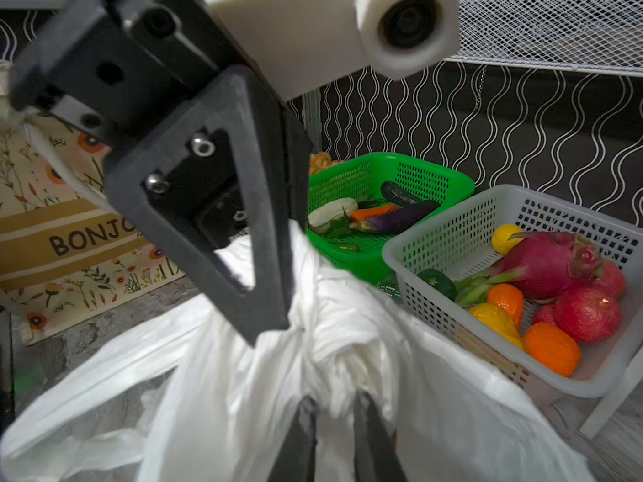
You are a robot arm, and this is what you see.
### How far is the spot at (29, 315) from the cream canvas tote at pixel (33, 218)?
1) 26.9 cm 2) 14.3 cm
2) 14.3 cm

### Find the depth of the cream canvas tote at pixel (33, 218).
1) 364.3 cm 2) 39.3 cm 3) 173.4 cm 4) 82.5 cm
2) 39.3 cm

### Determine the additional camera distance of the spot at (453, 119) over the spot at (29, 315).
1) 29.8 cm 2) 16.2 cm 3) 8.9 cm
2) 16.2 cm

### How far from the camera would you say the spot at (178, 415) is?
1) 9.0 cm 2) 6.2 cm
1) 9.0 cm

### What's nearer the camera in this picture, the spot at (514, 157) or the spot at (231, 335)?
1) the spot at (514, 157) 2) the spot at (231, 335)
2) the spot at (231, 335)

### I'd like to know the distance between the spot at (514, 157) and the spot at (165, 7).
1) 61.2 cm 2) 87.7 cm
1) 61.2 cm

